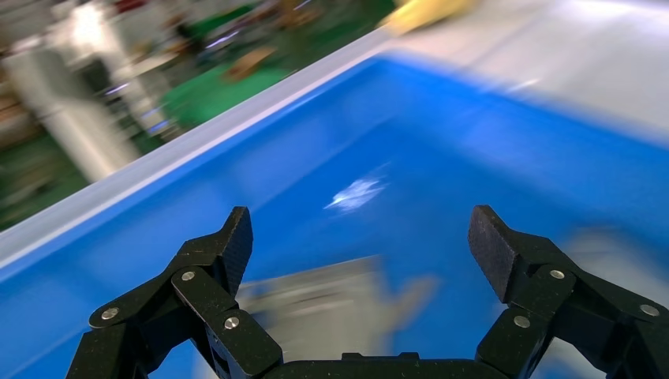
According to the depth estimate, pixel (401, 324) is 23.5 centimetres from the camera.
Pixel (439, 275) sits 25.3 centimetres from the camera.
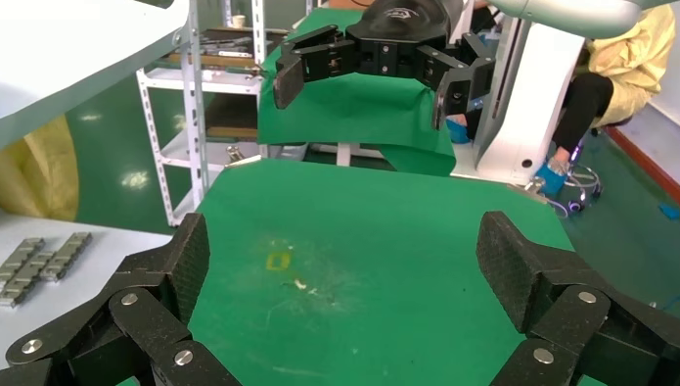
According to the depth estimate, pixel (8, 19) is 49.2 centimetres from the camera.
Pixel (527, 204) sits 78.4 centimetres from the camera.
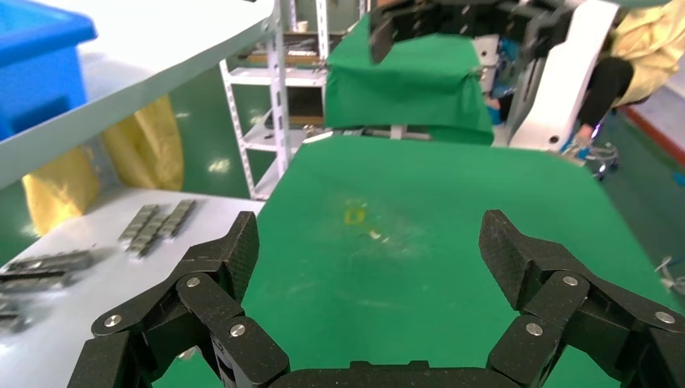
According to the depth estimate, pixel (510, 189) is 65.6 centimetres from the camera.
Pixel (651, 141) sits 242.3 centimetres from the camera.
